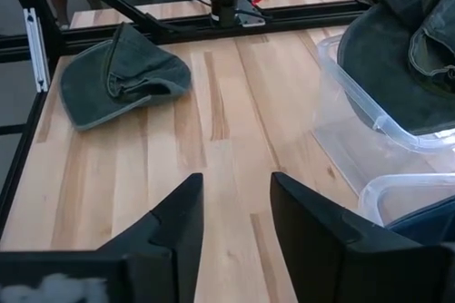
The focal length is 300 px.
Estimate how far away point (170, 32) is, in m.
0.636
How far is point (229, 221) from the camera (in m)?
0.384
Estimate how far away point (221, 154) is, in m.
0.453
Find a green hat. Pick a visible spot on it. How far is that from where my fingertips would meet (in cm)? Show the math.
Where the fingertips would meet: pixel (243, 189), depth ≈ 10.9 cm
Green hat: pixel (122, 83), depth ≈ 53.8 cm
Forward = object depth − fingertip depth = 53.8 − 10.9 = 42.9 cm
Right of the fingertips ≈ -17.9 cm
Down from the fingertips ≈ -11.8 cm
Total distance = √(forward² + right² + down²) = √(42.9² + (-17.9)² + (-11.8)²) = 48.0 cm
